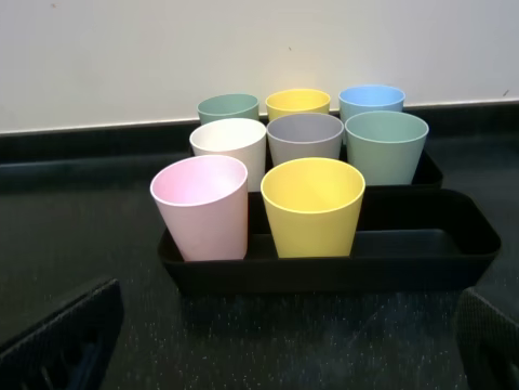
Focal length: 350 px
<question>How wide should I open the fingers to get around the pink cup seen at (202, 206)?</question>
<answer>about 6.7 cm</answer>
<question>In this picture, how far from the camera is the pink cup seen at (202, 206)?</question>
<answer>about 24.2 cm</answer>
